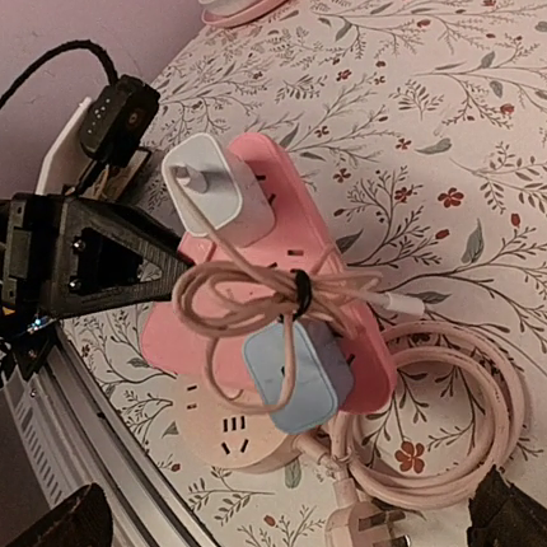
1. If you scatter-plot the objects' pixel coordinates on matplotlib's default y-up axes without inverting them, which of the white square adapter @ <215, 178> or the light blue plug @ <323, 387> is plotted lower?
the white square adapter
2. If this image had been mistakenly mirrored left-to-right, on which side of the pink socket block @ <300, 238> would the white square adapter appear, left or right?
right
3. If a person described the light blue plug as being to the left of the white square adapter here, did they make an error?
yes
